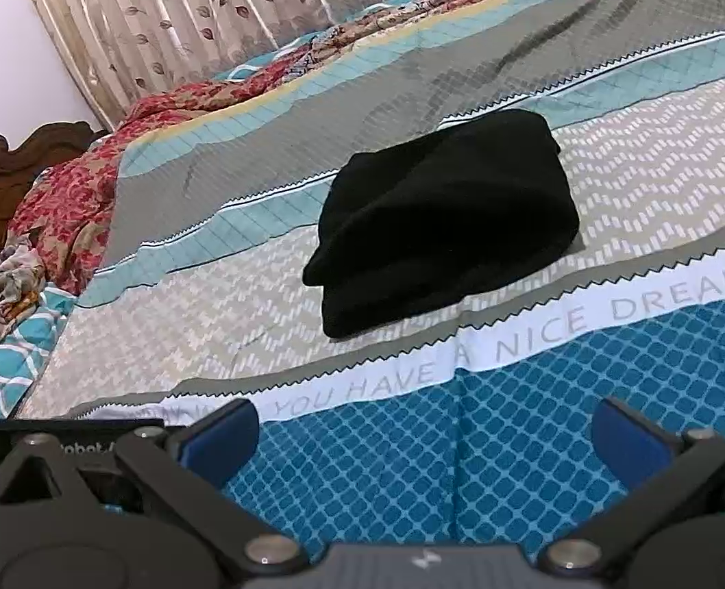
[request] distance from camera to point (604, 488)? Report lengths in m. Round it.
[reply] 0.19 meters
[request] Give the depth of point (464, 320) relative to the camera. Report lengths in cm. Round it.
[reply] 34 centimeters
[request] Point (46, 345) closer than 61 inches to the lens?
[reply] yes
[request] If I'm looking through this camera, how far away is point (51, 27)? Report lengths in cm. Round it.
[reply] 129 centimeters
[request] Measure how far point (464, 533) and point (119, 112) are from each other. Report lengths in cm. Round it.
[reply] 168 centimeters
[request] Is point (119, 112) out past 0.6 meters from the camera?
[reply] yes
